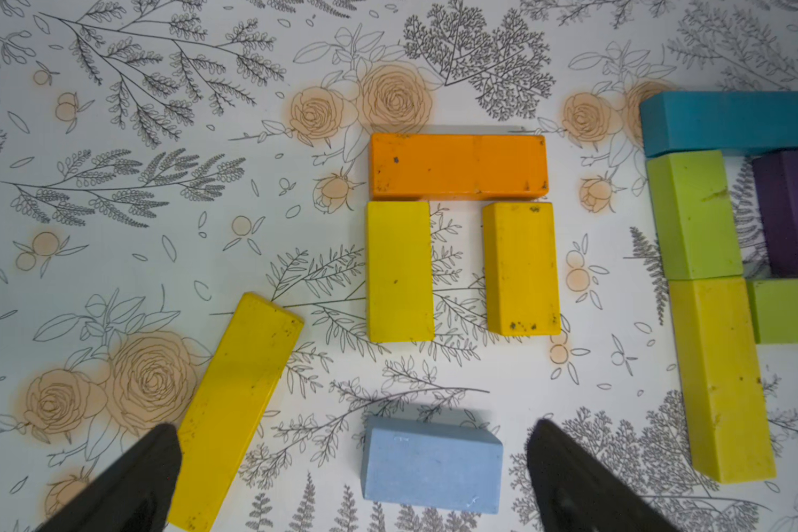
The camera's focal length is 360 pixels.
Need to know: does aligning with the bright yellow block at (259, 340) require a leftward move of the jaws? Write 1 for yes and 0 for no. 1
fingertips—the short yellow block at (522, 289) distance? The short yellow block at (522, 289) lies roughly 11.4 centimetres from the fingertips.
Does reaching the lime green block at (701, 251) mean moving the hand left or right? Relative to my fingers, the lime green block at (701, 251) is on my right.
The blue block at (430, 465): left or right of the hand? Measured against the claw, the blue block at (430, 465) lies right.
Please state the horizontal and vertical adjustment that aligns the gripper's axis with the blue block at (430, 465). In the gripper's own frame, pointing the fingers straight at the blue block at (430, 465) calls for a shift of 3.6 centimetres to the right and 6.9 centimetres down.
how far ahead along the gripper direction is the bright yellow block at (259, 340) Looking down the gripper's axis, the fingertips are behind the bright yellow block at (259, 340) by 5.9 centimetres.
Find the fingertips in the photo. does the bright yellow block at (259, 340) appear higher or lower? The bright yellow block at (259, 340) is higher in the photo.
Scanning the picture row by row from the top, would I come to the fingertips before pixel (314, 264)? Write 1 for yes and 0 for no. 0.
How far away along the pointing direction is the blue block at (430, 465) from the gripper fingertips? In the pointing direction, the distance still to close between the jaws and the blue block at (430, 465) is 3.7 centimetres.
